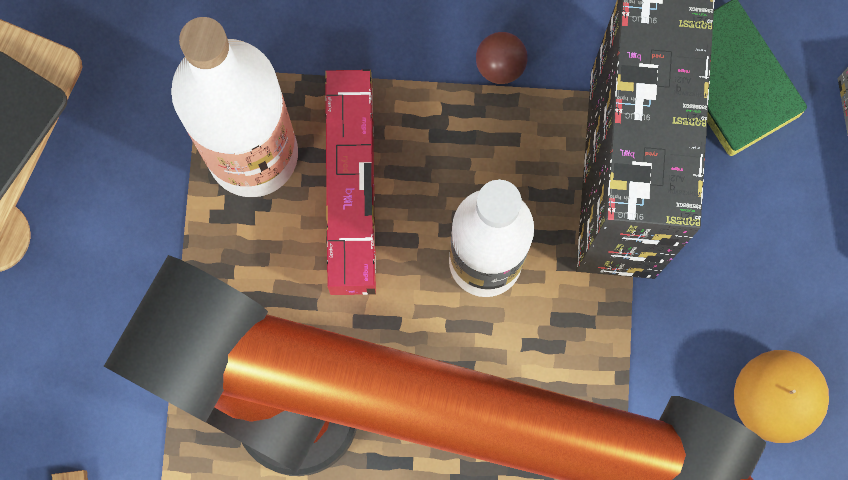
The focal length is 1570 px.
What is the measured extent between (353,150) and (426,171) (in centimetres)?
7.5

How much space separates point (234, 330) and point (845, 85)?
601 millimetres

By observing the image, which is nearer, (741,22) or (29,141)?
(29,141)

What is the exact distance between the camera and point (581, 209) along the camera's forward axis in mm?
1283

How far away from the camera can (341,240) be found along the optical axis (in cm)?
124.0

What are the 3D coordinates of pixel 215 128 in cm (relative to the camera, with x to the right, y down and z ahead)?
(-14.6, -7.8, 110.0)

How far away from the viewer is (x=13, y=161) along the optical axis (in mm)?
1165

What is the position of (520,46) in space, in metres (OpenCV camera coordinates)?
(0.079, -0.158, 1.281)

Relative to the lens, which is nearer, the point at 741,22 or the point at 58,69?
the point at 58,69

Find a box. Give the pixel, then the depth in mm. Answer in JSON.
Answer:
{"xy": [350, 182], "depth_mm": 1249}

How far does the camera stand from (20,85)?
117.6 cm

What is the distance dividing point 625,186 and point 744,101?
0.846 ft

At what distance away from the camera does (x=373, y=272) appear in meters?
1.235

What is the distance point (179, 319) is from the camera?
3.117 ft

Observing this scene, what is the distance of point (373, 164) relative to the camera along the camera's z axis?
4.215 feet

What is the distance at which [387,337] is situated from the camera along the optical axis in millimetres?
1273

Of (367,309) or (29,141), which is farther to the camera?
(367,309)

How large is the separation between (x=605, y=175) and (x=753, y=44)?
0.873 ft
